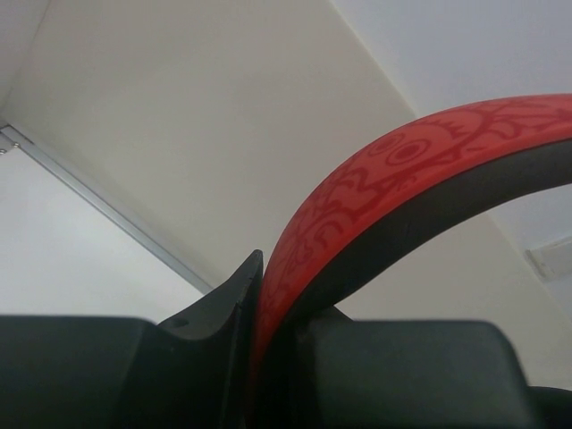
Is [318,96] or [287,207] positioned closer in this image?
[318,96]

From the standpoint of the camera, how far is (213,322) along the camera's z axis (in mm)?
68

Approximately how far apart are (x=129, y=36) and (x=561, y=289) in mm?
802

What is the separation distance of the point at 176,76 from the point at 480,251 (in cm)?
55.9

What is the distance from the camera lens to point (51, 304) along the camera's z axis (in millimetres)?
536

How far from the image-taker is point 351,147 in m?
0.521

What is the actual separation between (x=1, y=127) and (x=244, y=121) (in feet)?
1.495

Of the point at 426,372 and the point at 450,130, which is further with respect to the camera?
the point at 450,130

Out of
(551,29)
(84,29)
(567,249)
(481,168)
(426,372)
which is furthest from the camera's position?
(567,249)

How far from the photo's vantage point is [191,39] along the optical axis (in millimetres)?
476

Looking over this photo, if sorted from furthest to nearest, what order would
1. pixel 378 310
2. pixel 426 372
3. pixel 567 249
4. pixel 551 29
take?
1. pixel 378 310
2. pixel 567 249
3. pixel 551 29
4. pixel 426 372

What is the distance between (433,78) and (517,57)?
96mm

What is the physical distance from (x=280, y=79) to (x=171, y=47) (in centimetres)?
16.0

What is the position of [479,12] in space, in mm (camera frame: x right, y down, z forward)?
(225, -238, 403)

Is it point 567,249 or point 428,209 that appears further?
point 567,249

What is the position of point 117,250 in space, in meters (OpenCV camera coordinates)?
(-0.318, 0.062, 0.660)

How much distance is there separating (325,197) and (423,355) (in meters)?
0.052

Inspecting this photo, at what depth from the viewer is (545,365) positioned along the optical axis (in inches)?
28.32

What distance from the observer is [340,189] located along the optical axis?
0.249 ft

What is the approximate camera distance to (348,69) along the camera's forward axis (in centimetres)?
45.7

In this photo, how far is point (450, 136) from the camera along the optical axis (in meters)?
0.066

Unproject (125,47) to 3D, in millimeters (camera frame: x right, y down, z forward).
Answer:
(-232, -246, 503)

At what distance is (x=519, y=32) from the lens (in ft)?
1.333
